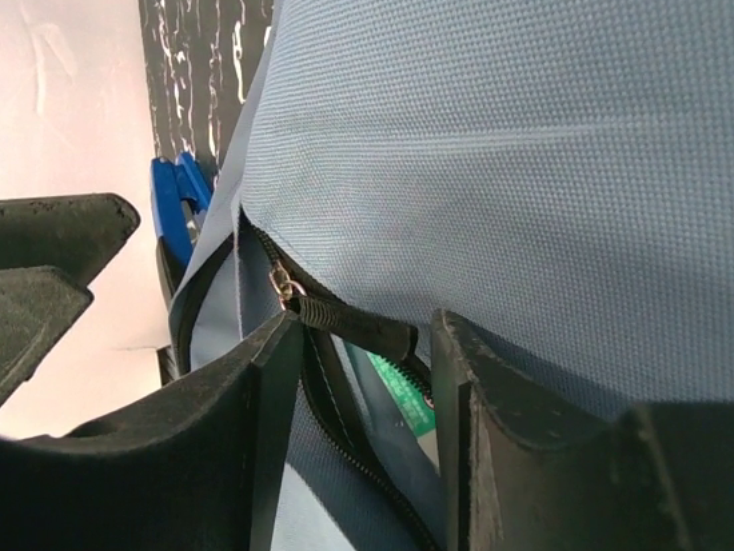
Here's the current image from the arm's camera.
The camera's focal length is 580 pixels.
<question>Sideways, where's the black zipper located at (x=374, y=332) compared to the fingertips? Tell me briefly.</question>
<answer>Approximately 3 millimeters to the right.</answer>
